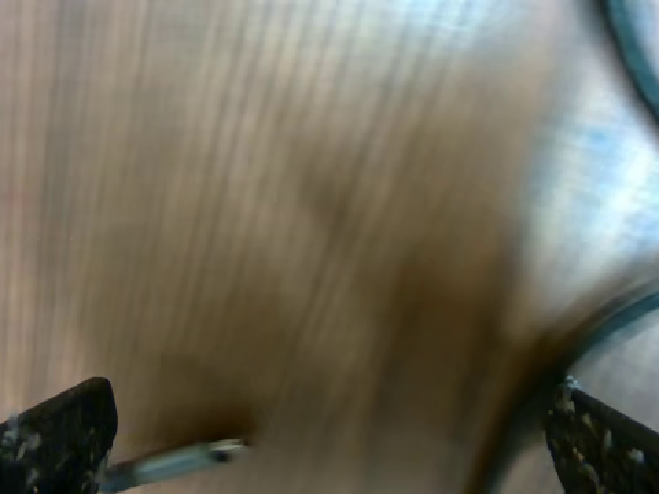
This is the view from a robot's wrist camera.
**What's the distance from my viewpoint to the spot at (451,180)?**
approximately 86 millimeters

**Where along the depth axis is the spot at (58,404), counting from the camera?**
approximately 79 millimeters

**is the spot at (173,419) further away than 50 millimeters from cam
Return a boolean.**
true

**Which has more distance from the camera: the spot at (73,54) or the spot at (65,353)?**
the spot at (65,353)

